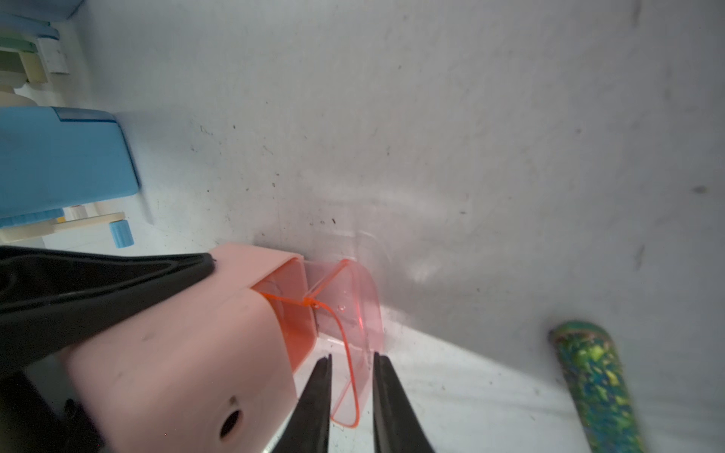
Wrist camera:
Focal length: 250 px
**Question:** how much sideways and how much vertical for the gripper to target the glittery green pencil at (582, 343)
Report lengths in centimeters.
**Answer:** To face the glittery green pencil head-on, the hand should translate 6.7 centimeters right and 2.6 centimeters up.

